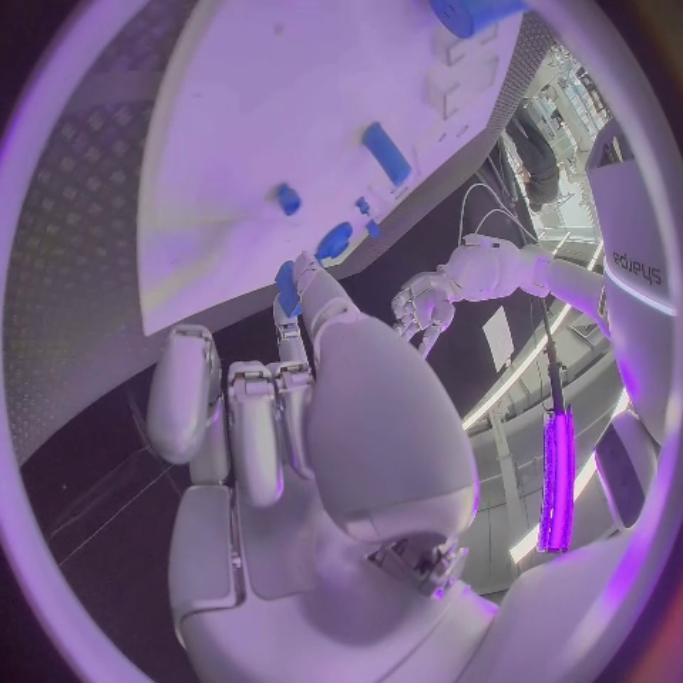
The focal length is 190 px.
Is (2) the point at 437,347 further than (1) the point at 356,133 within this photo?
Yes

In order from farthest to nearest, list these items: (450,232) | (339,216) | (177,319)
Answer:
(450,232) → (339,216) → (177,319)

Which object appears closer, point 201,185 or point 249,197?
point 201,185

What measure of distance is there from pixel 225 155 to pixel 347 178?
126mm

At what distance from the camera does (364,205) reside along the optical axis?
222 millimetres

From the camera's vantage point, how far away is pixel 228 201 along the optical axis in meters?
0.089

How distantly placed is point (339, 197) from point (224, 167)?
0.145 metres

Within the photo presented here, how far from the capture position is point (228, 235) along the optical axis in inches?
4.95

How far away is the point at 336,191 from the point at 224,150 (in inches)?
5.25

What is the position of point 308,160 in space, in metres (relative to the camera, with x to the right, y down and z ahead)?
(-0.018, -0.094, 0.104)

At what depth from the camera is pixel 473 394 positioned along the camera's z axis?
1056 mm

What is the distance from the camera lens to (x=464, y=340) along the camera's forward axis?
1.044 m

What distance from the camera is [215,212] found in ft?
0.291

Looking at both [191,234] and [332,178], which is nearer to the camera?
[191,234]

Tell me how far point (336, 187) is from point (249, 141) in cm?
11.4

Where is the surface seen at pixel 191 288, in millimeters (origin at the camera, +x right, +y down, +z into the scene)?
(-128, -36, 140)

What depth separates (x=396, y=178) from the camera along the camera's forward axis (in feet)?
0.366

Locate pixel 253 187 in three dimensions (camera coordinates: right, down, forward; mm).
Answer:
(-48, -73, 95)

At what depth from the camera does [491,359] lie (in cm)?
102.8

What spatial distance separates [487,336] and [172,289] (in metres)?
1.434

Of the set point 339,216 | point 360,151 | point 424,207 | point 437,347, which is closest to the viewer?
point 360,151

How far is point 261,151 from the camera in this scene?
76 mm

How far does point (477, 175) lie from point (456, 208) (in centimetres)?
15.6
